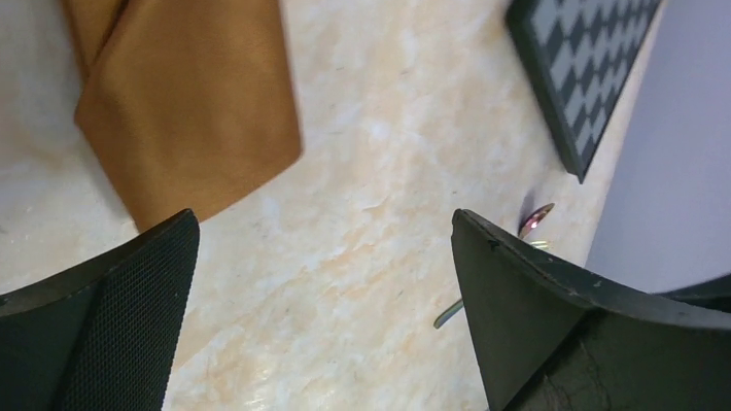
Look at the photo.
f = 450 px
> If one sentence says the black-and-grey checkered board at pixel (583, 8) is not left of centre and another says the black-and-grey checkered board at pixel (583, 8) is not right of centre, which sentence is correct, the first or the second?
the first
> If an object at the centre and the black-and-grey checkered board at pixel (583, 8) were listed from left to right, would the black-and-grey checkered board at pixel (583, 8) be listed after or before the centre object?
after
